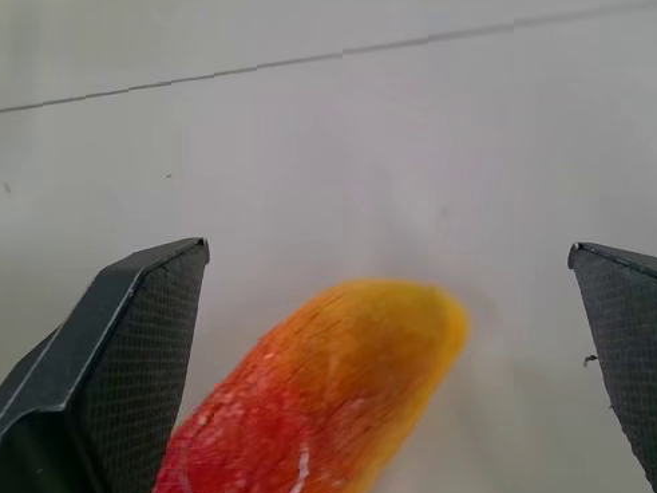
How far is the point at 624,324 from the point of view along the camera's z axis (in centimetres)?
8.4

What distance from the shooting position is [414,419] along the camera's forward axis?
136mm

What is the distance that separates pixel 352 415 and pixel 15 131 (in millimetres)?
209

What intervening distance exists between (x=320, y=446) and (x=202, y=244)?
0.059m

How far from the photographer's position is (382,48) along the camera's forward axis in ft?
0.799

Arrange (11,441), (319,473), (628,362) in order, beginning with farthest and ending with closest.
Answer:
(319,473), (628,362), (11,441)

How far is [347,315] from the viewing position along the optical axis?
0.464 ft

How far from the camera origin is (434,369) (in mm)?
137

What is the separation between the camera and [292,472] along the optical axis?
124 millimetres

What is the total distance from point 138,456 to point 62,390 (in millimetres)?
18

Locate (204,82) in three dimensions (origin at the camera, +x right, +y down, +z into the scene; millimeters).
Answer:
(-58, -77, 246)

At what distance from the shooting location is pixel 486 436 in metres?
0.135

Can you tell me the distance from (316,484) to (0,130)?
0.220 metres

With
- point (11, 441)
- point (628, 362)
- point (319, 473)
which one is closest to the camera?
point (11, 441)

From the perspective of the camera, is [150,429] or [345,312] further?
[345,312]

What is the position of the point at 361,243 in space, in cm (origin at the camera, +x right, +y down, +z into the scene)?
(1.1, -0.1, 18.0)

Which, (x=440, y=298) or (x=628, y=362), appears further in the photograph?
(x=440, y=298)

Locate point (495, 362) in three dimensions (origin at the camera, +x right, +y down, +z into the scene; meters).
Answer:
(0.045, 0.031, 0.143)

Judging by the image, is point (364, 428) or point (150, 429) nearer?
point (150, 429)

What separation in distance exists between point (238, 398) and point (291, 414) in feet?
0.047

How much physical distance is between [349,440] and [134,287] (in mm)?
77

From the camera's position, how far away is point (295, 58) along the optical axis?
24.8cm

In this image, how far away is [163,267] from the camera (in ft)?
0.262
